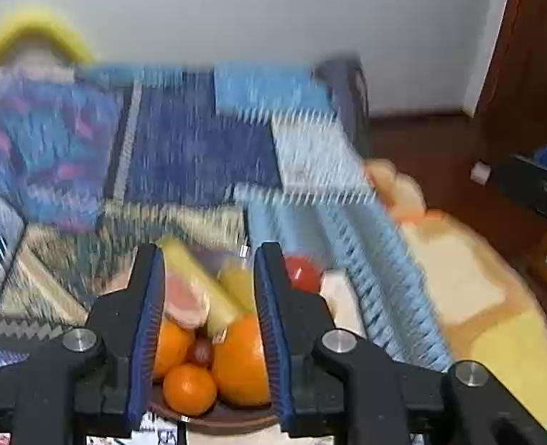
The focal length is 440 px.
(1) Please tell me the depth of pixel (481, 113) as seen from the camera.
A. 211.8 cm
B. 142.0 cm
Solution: A.
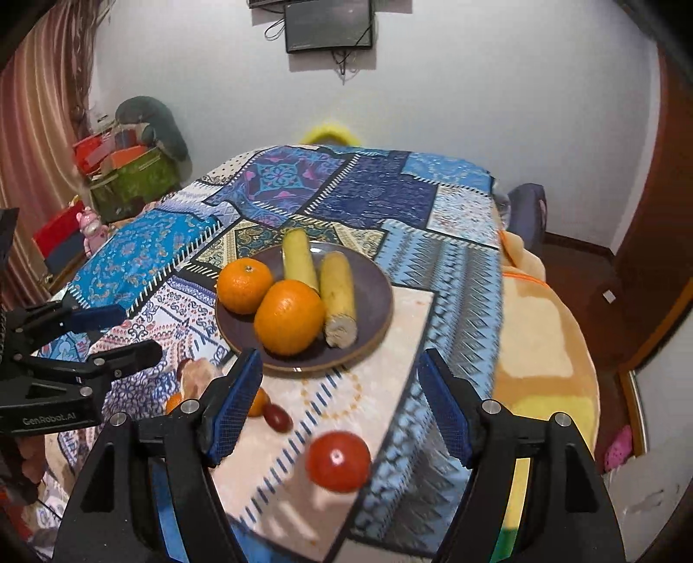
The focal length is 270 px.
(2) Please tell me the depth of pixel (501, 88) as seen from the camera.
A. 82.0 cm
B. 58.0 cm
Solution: A.
